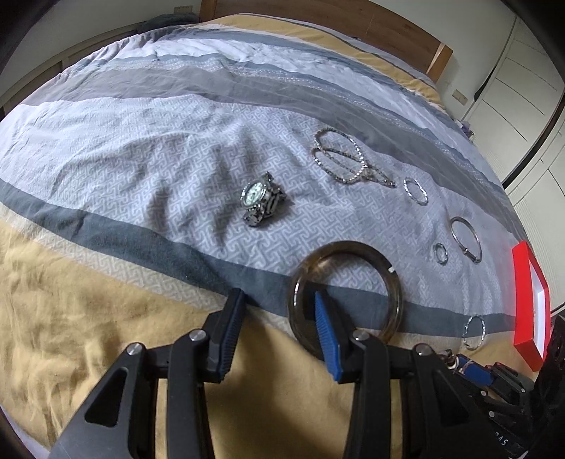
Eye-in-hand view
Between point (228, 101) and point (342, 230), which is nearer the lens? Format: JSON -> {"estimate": "point (342, 230)"}
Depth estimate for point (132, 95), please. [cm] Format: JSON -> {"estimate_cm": 19.5}
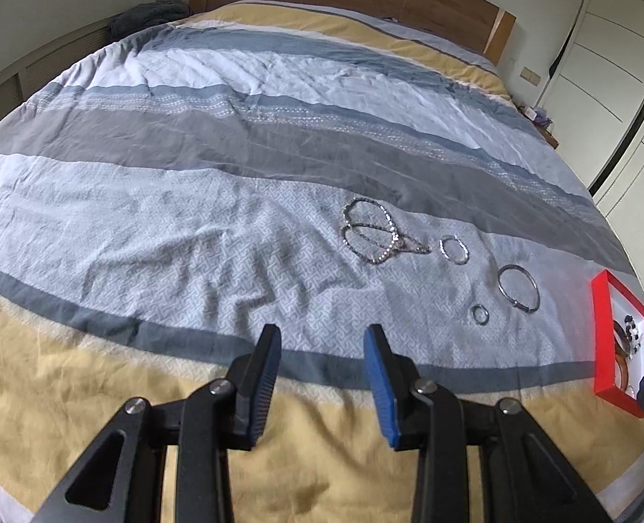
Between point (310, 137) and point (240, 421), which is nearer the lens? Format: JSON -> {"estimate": "point (240, 421)"}
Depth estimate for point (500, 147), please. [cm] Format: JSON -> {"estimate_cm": 55.2}
